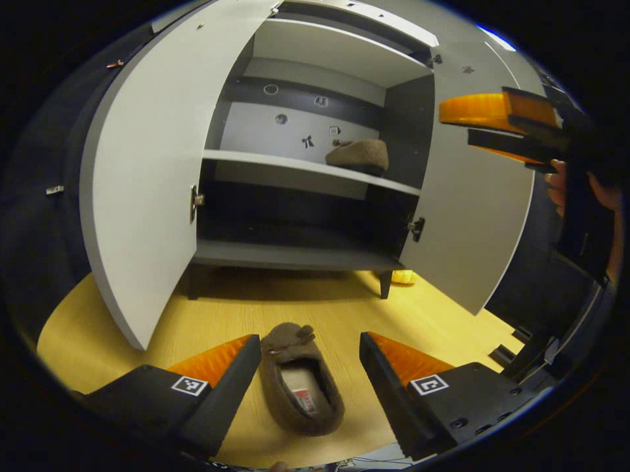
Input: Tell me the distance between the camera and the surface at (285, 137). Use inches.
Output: The camera is 22.7 in from the surface at (285, 137).
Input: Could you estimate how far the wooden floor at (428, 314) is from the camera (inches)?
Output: 18.9 in or so.
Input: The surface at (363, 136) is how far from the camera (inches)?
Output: About 24.9 in.
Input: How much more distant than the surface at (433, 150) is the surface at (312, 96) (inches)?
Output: by 5.5 in
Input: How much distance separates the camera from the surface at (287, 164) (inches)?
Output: Depth: 13.2 in.
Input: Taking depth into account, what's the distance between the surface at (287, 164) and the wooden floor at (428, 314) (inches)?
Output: Approximately 21.5 in.
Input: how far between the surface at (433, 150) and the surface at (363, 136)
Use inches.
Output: That's roughly 11.8 in.
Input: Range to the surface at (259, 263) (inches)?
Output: It's 14.7 in away.
